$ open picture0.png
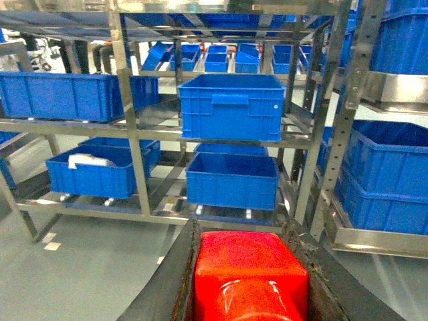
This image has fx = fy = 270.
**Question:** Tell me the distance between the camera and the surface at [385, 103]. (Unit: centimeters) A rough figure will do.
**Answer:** 76

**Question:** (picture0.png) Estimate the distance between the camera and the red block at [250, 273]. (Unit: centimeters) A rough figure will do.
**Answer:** 7

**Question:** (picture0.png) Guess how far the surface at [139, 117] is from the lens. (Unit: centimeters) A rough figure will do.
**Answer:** 100

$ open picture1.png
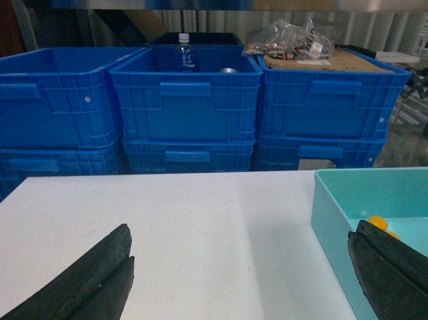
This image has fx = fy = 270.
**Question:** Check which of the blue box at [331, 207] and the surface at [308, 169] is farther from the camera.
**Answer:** surface at [308, 169]

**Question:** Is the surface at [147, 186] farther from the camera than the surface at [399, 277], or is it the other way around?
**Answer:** surface at [147, 186]

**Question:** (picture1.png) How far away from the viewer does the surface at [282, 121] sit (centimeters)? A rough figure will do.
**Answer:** 63

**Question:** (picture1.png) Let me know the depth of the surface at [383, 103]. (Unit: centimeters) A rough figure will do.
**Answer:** 60

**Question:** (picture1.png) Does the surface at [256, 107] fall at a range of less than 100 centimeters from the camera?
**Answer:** Yep.

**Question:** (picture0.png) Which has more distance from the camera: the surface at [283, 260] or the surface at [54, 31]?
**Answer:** surface at [54, 31]

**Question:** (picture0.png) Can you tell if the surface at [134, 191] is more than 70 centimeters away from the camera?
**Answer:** Yep.

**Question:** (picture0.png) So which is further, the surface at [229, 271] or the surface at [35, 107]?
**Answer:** surface at [35, 107]

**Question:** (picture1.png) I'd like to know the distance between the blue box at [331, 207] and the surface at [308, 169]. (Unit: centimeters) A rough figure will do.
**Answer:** 34

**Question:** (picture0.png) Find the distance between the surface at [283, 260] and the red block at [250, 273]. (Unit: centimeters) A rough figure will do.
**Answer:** 1

